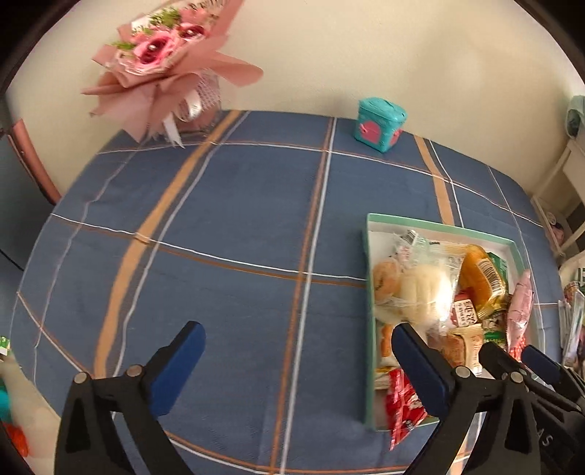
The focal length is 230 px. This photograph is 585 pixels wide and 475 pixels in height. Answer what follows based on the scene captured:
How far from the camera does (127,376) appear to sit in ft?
0.18

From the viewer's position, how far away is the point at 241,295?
0.23 meters

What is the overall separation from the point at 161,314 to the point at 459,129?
67.5 centimetres

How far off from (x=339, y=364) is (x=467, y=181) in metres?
0.44

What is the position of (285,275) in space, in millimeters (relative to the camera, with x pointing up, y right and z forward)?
(-20, -12, 243)

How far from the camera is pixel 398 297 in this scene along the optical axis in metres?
0.18

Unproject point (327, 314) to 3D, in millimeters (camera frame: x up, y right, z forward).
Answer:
(-59, 32, 222)

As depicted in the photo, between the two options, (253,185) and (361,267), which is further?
(253,185)

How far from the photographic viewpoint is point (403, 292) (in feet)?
0.58

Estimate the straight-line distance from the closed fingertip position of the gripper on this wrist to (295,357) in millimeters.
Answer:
92

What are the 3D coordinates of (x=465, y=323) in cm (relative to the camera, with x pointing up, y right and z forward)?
(-7.3, 18.7, 18.8)

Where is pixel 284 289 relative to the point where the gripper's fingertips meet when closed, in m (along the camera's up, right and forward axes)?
(0.001, -0.012, 0.104)

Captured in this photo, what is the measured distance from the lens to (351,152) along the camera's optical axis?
1.165ft

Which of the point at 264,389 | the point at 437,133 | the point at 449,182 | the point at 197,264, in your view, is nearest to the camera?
the point at 264,389

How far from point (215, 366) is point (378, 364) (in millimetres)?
156

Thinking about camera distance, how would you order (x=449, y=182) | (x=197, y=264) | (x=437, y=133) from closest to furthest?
1. (x=197, y=264)
2. (x=449, y=182)
3. (x=437, y=133)

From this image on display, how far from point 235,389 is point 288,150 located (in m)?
0.35

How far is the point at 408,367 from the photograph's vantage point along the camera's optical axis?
8.2 centimetres

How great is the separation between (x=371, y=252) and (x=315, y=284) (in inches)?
3.11

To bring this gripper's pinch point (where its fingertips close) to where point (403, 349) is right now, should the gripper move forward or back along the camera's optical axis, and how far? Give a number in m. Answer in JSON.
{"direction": "back", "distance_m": 0.042}

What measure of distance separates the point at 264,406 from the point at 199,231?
0.22 metres

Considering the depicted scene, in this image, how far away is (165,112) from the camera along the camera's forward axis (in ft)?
0.80

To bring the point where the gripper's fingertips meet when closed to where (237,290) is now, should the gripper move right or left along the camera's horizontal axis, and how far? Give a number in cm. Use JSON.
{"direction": "left", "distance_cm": 6.2}

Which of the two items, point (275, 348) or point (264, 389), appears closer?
point (264, 389)

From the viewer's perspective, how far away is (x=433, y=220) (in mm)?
290

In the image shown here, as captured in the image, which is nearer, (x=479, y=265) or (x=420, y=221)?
(x=479, y=265)

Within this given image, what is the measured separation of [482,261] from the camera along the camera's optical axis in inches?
7.84
